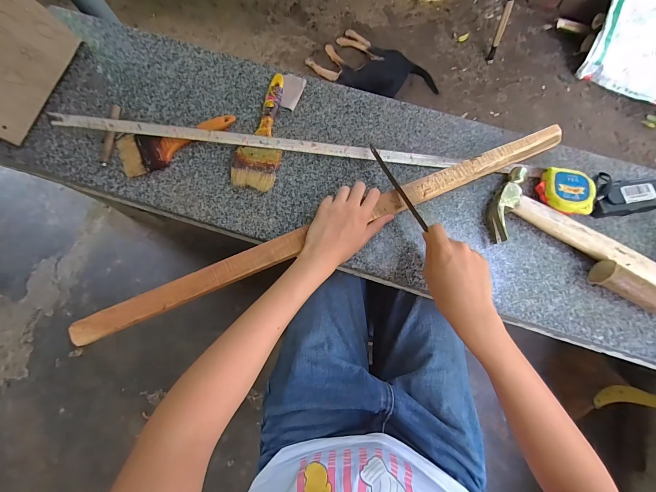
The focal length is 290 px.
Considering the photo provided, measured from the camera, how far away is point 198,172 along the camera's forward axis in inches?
18.29

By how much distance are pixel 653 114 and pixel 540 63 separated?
652mm

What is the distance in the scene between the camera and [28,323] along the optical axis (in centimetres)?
100.4

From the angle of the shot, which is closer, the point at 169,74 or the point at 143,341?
the point at 169,74

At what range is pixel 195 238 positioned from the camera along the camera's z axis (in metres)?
1.151

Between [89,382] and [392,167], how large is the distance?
3.851ft

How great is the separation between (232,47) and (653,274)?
204.6cm

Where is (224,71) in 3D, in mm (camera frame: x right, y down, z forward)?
(-182, -306, 505)

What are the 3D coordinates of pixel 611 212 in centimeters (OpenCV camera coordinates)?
(42.8, -5.1, 43.6)

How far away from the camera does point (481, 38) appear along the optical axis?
1728mm

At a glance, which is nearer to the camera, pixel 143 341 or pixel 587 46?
pixel 143 341

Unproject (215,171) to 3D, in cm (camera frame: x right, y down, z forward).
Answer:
(-18.2, -12.0, 46.5)

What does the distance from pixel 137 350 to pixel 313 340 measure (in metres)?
0.837

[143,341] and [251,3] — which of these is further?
[251,3]

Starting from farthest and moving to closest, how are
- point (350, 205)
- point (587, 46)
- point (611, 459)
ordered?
point (587, 46), point (611, 459), point (350, 205)

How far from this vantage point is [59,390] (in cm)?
95.7

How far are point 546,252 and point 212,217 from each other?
1.691 ft

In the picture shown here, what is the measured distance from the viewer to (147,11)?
1743 millimetres

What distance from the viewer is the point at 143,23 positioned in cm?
177.3

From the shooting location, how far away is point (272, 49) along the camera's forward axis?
169.8cm

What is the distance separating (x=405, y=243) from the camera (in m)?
0.442

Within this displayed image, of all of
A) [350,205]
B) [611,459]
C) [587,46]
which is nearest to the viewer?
[350,205]

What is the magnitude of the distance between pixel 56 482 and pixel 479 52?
2.719m
